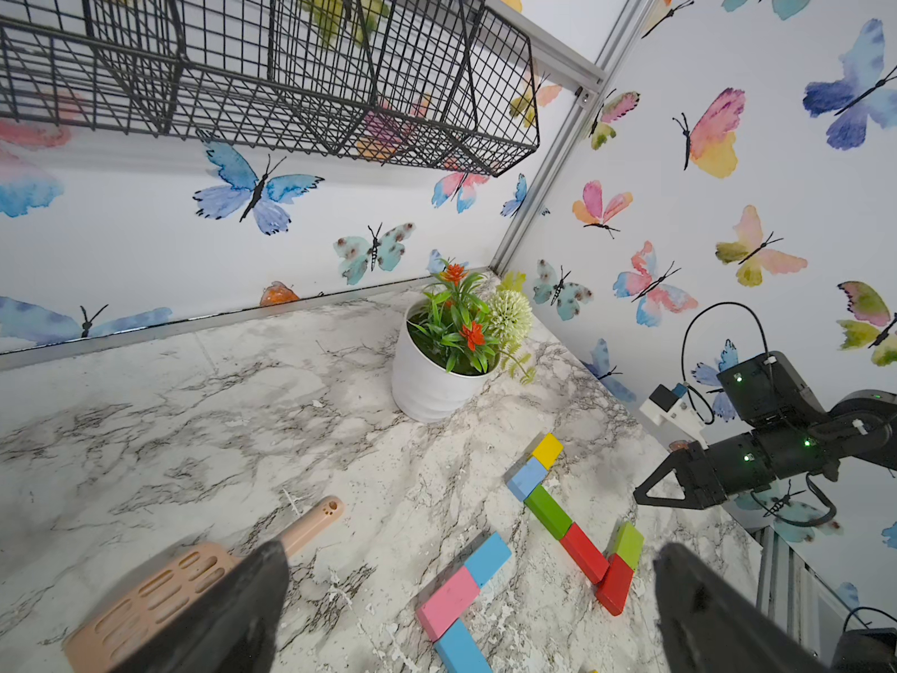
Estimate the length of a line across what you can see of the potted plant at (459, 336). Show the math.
Actual size: about 15.8 cm
Edge pixels: (455, 263), (464, 403)
Size in the image = sqrt((464 - 455)^2 + (403 - 263)^2) = 140 px
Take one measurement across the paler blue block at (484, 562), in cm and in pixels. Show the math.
Actual size: about 5.1 cm
Edge pixels: (471, 576), (504, 543)
Size in the image = sqrt((504 - 471)^2 + (576 - 543)^2) = 47 px
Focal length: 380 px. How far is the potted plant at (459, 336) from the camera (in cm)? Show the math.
Distance = focal length * actual size / size in the image = 380 * 15.8 / 140 = 42.9 cm
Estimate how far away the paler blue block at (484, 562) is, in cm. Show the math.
Distance = focal length * actual size / size in the image = 380 * 5.1 / 47 = 41.2 cm
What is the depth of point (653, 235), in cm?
72.1
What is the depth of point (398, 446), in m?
0.464
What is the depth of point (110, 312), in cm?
40.9
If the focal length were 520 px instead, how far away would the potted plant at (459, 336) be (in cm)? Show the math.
Distance = focal length * actual size / size in the image = 520 * 15.8 / 140 = 58.7 cm
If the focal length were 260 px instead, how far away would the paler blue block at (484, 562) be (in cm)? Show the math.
Distance = focal length * actual size / size in the image = 260 * 5.1 / 47 = 28.2 cm
